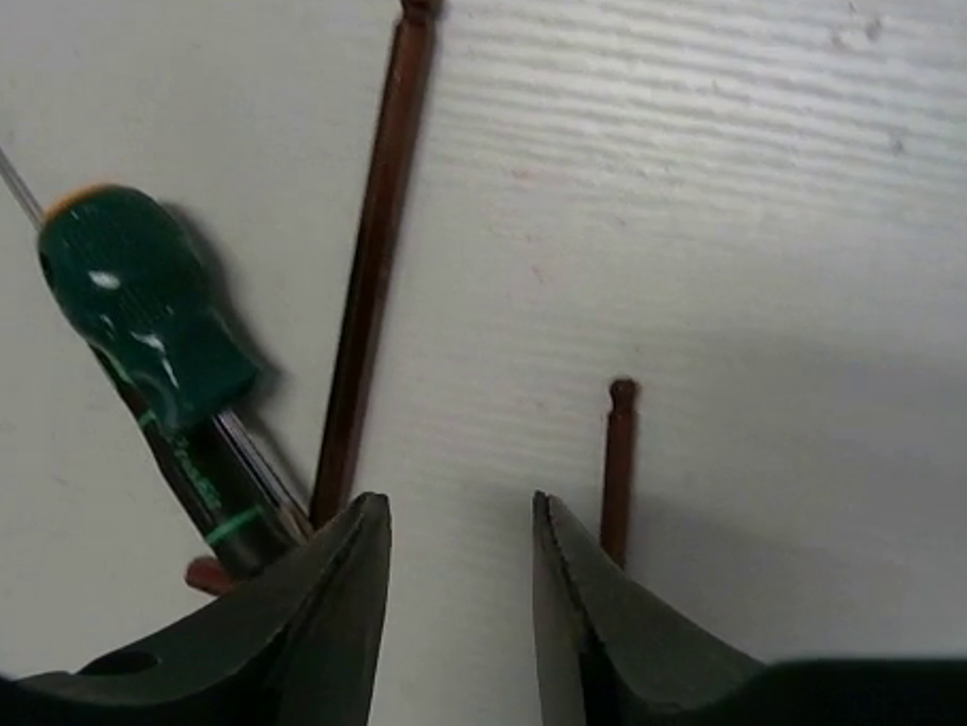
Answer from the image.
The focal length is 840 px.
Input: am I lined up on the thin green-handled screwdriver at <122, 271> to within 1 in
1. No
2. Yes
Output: 1
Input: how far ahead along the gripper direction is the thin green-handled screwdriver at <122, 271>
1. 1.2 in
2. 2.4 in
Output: 2
